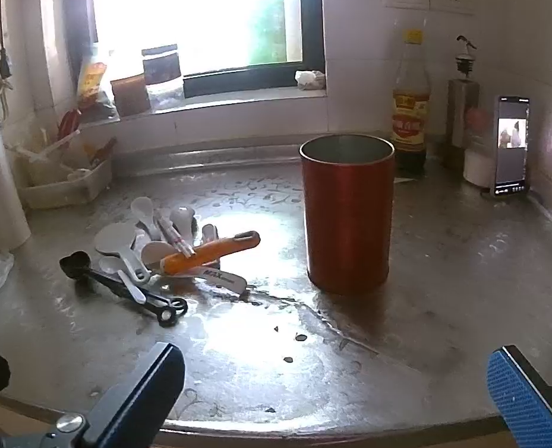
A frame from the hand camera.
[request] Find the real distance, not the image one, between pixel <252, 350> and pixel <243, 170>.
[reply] approximately 16.5 in
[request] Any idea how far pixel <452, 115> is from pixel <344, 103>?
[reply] approximately 7.7 in
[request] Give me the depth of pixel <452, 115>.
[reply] approximately 22.6 in
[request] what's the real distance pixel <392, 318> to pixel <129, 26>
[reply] approximately 32.7 in
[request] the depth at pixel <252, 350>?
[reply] approximately 12.2 in
